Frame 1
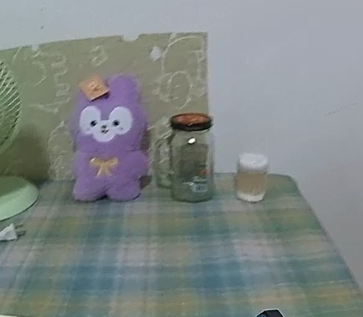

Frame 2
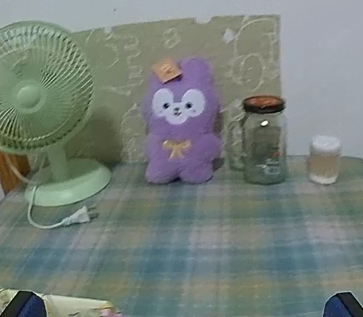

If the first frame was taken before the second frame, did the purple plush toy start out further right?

no

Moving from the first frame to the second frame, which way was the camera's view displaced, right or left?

left

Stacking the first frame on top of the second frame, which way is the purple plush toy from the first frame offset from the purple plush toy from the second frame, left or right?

left

